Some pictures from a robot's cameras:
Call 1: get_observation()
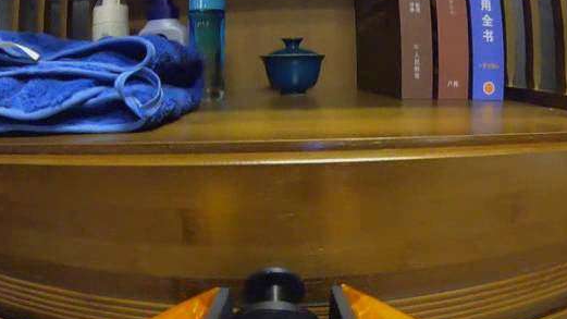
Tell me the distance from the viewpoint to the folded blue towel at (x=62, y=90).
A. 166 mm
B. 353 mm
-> A
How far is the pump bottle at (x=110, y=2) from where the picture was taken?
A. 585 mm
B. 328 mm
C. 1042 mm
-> B
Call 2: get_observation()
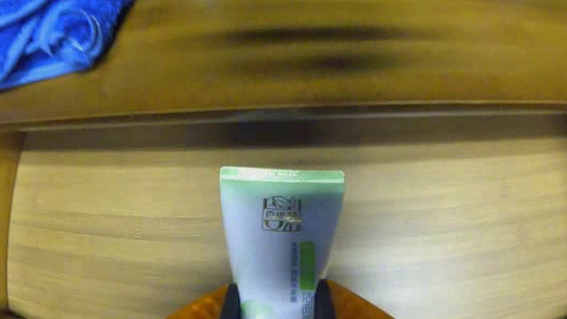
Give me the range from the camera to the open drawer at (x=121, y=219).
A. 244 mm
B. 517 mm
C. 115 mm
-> A
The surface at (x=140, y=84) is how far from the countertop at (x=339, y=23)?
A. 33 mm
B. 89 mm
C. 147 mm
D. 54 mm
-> B
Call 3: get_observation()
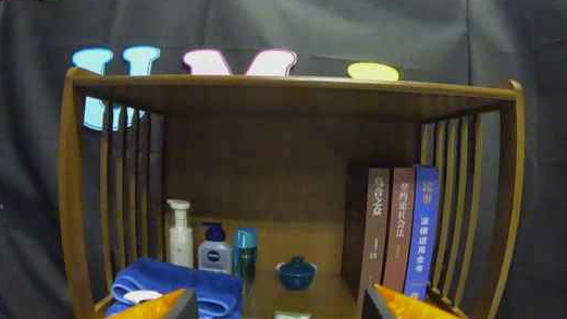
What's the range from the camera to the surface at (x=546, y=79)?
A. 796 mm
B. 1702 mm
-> A
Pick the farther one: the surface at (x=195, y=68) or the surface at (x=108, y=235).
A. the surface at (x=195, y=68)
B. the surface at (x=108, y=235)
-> A
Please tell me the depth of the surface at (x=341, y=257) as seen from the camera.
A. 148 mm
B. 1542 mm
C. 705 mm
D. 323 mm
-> C
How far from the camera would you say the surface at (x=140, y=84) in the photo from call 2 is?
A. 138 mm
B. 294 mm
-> A
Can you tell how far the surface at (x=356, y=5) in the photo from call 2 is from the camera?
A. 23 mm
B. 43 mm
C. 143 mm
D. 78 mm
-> C
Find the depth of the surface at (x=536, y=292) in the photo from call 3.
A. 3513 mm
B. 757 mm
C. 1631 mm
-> B
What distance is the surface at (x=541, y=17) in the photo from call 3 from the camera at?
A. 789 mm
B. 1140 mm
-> A
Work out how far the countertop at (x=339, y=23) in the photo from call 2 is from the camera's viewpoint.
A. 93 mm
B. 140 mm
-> B
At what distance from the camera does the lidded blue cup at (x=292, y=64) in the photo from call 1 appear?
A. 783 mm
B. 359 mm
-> B
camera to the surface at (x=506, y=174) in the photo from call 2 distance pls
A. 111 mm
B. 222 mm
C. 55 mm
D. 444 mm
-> B
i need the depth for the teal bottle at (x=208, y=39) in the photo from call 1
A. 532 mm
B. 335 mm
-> B
